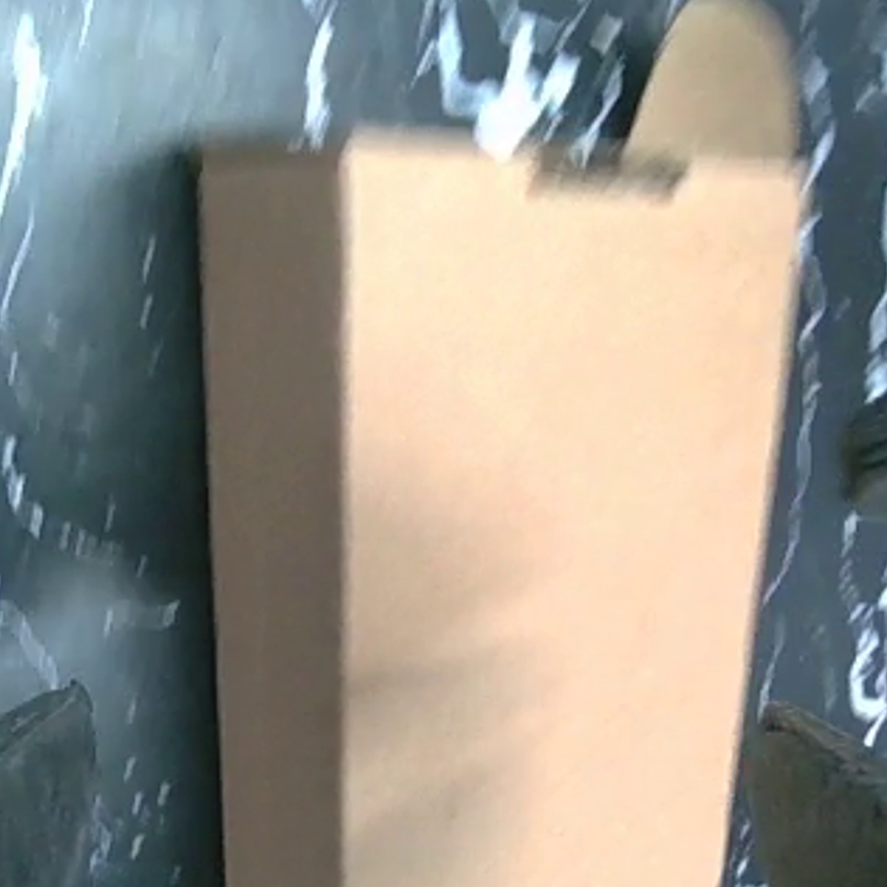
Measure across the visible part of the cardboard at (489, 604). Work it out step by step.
Actual size ~ 10.0 cm
Endpoints: (219, 613), (756, 597)
Apparent size = sqrt((756 - 219)**2 + (613 - 597)**2) = 537 px
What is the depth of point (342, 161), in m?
0.140
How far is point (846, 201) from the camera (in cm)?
27.3
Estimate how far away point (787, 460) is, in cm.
28.8
